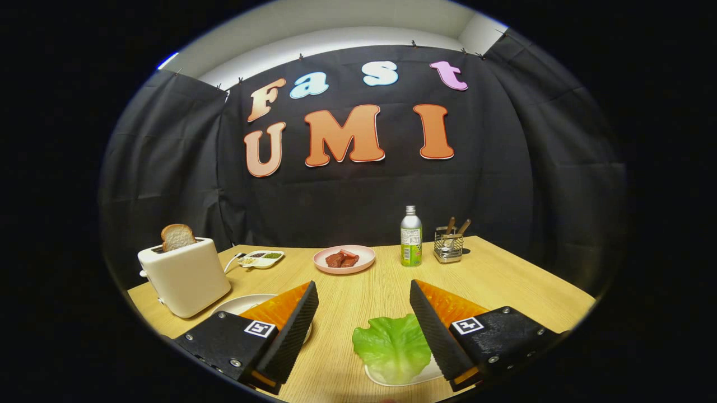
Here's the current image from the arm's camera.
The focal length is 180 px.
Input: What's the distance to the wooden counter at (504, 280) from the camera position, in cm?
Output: The depth is 33.4 cm.
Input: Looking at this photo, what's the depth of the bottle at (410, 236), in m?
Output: I'd say 0.498 m.
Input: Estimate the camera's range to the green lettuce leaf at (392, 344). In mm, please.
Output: Roughly 210 mm.
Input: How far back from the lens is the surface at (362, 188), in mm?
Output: 823 mm from the camera.
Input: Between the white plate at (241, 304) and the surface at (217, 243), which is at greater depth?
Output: The surface at (217, 243) is farther.
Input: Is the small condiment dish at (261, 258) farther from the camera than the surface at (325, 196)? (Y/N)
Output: N
